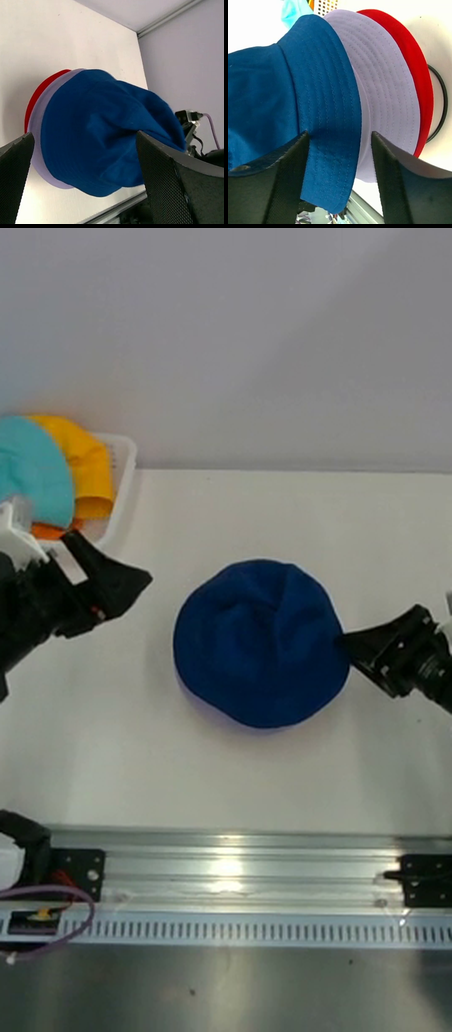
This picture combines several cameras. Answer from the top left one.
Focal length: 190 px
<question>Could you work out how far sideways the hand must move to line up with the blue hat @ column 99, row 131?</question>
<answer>21 millimetres to the right</answer>
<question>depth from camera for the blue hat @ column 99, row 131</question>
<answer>around 268 millimetres</answer>
